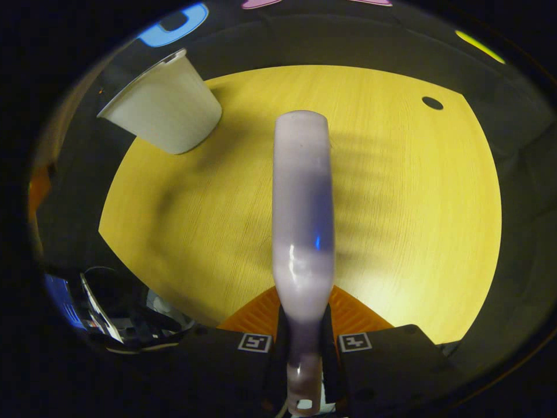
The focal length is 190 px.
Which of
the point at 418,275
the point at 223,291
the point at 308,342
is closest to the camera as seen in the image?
the point at 308,342

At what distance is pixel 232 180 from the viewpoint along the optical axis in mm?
195

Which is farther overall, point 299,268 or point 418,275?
point 418,275

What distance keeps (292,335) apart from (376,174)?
16.6 cm

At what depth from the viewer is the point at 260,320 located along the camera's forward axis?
8.2 cm

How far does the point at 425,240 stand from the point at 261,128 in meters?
0.225

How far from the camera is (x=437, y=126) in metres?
0.146

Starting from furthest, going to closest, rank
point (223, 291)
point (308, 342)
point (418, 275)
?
1. point (223, 291)
2. point (418, 275)
3. point (308, 342)

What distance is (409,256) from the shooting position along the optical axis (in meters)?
0.130

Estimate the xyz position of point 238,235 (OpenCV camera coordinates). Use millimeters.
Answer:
(-40, 30, 177)

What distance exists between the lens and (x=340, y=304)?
9.3cm

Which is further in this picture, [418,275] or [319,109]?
[319,109]

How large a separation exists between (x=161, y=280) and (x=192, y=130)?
22.9 cm

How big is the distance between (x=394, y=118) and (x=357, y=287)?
215 mm

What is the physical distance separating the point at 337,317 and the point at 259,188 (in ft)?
0.480

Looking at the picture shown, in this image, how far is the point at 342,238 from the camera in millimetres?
151

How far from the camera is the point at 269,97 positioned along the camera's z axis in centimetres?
21.9

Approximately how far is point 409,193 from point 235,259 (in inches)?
7.22

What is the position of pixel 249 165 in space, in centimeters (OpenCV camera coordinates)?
(-3.2, -5.3, 19.5)

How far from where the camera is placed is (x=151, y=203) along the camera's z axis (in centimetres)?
23.0

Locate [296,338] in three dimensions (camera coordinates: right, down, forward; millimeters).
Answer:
(8, 87, 84)

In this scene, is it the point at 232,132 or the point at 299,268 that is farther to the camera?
the point at 232,132

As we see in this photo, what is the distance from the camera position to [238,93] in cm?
24.1
